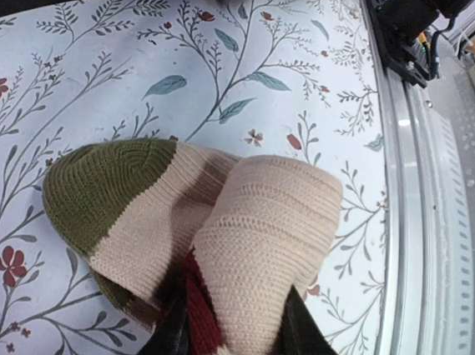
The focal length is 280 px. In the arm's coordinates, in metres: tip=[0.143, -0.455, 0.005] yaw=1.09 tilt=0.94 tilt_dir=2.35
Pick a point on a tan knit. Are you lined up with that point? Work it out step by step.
Tan knit: at (264, 242)
Going straight down, the gripper lands at: (219, 291)
Offset right in the picture ~ -0.003 m
Offset up in the picture ~ 0.018 m
Picture right, in the arm's axes = (cos(yaw), sin(yaw)) = (cos(1.09), sin(1.09)) = (0.462, 0.887)
Picture up, in the arm's axes = (-sin(yaw), cos(yaw)) = (-0.887, 0.462)
Move = offset right * picture right + offset up * picture up = -0.003 * (0.462, 0.887) + 0.018 * (-0.887, 0.462) = (-0.017, 0.006) m
Goal = tip + move = (0.143, -0.455) + (-0.017, 0.006) = (0.126, -0.449) m
Distance to move = sqrt((-0.017)**2 + 0.006**2) = 0.018 m
Lined up (within 0.02 m)? 0.018 < 0.02, so yes
